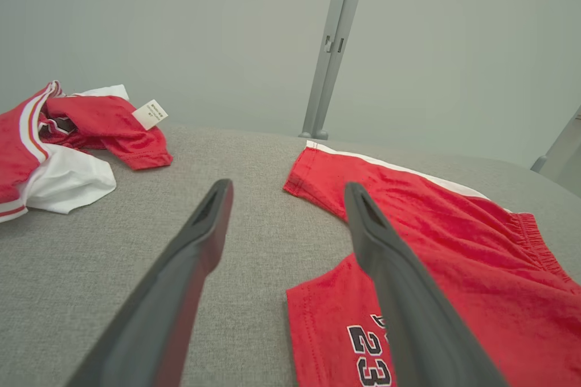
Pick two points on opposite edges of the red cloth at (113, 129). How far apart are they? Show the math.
True size ≈ 13.1 cm
Edge pixels: (44, 108), (166, 145)
Size in pixels = √((166 − 44)² + (145 − 108)²) = 127 px
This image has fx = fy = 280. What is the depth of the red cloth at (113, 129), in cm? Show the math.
Distance = focal length × true size / size in pixels = 280 × 13.1 / 127 = 28.9 cm
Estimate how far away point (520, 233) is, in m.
0.29
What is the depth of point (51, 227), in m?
0.22
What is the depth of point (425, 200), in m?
0.32
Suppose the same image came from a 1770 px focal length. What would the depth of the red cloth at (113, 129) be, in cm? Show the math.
Distance = focal length × true size / size in pixels = 1770 × 13.1 / 127 = 182.6 cm
